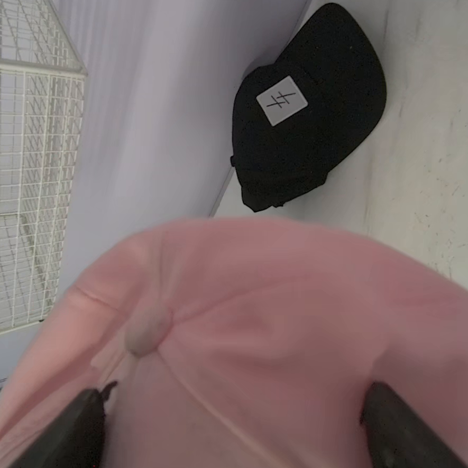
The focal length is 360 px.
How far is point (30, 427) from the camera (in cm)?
8.7
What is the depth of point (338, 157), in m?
0.44
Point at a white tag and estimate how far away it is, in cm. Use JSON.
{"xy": [281, 100], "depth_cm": 44.9}
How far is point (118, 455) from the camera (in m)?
0.09
